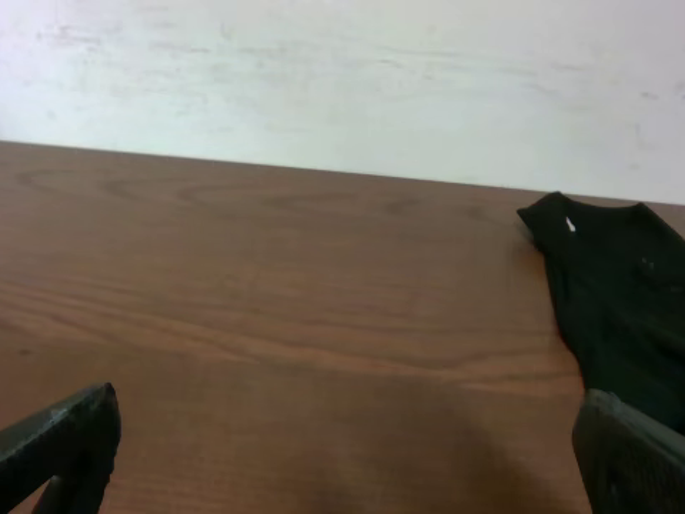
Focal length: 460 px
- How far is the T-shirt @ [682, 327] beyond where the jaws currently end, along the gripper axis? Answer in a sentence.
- Projected onto the approach axis, the distance from the fingertips to the T-shirt @ [682, 327] comes to 22 centimeters.
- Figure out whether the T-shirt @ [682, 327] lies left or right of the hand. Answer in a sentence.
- To reach the T-shirt @ [682, 327], the hand has to go right.
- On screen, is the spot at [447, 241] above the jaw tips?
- Yes.
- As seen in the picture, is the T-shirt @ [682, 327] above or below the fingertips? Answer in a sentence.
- The T-shirt @ [682, 327] appears above the fingertips in the picture.
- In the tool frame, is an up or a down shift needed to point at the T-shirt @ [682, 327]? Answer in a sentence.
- In the gripper's frame, the vertical direction toward the T-shirt @ [682, 327] is down.
